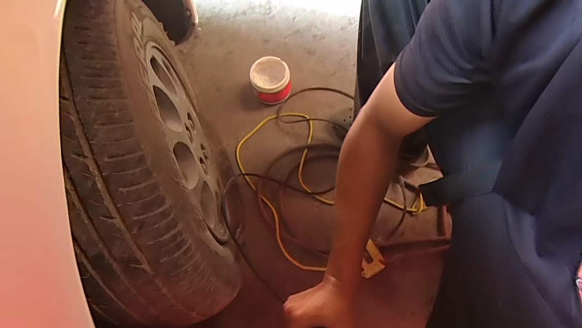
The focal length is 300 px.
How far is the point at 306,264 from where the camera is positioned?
0.687m

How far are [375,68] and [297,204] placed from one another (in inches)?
14.62

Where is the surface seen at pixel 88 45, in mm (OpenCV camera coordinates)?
(-212, -124, 315)

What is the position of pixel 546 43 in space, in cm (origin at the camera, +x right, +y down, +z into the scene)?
(17.7, -8.3, 20.5)

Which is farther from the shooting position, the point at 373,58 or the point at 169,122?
the point at 373,58

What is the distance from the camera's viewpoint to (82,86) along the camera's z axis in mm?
300

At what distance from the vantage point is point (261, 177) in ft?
2.452

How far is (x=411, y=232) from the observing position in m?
0.703

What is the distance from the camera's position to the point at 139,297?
0.348 m

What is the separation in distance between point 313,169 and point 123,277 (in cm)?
51.1

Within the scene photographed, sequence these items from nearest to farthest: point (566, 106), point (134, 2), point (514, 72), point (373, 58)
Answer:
point (566, 106) → point (514, 72) → point (134, 2) → point (373, 58)

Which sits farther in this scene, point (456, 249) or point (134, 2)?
point (134, 2)

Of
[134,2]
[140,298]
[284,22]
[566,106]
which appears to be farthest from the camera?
[284,22]

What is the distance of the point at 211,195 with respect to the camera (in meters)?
0.551

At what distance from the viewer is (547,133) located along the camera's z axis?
232mm

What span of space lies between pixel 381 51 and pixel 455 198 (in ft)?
0.710

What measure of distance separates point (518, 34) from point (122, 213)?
375 millimetres

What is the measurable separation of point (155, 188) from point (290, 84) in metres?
0.600

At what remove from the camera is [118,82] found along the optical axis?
1.028 feet

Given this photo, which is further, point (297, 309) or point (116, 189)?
point (297, 309)

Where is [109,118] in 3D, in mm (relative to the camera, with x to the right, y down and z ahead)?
(-181, -45, 300)

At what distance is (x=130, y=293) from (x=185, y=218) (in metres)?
0.103

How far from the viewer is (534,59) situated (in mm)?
215
